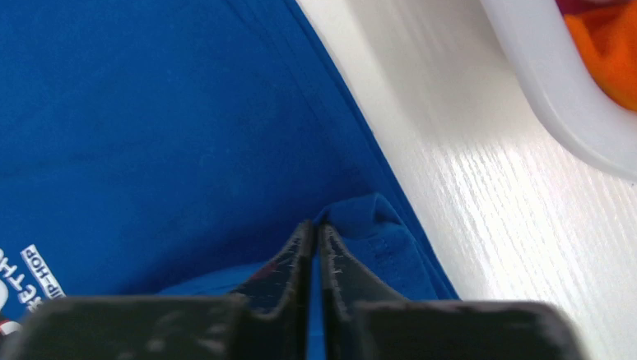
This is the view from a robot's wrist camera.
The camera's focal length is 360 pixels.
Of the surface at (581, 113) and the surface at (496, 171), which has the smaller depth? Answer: The surface at (581, 113).
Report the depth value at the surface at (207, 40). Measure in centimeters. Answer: 20.4cm.
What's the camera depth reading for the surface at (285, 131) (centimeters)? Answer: 20.0cm.
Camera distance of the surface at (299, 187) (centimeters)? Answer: 20.2cm.
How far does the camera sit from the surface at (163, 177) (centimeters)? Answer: 21.7cm.
